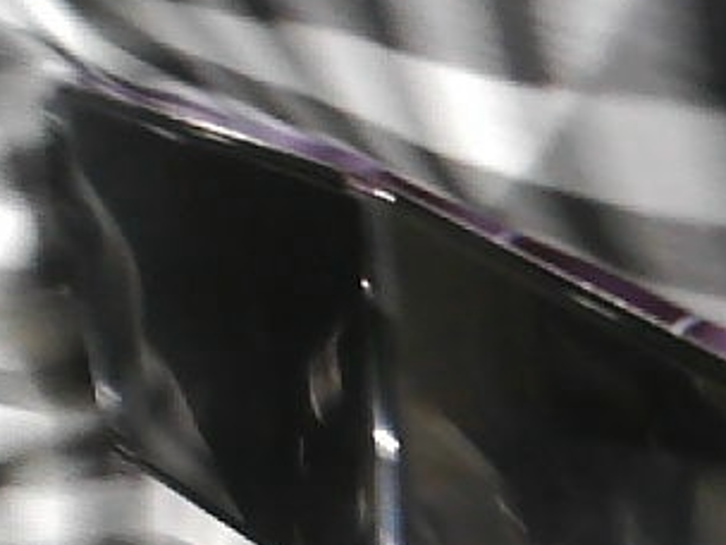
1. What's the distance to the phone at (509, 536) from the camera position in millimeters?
122 mm.
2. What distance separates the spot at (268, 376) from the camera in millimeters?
154 mm.
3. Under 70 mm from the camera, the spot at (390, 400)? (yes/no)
No.
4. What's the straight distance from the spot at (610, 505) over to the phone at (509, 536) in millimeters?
14 mm.
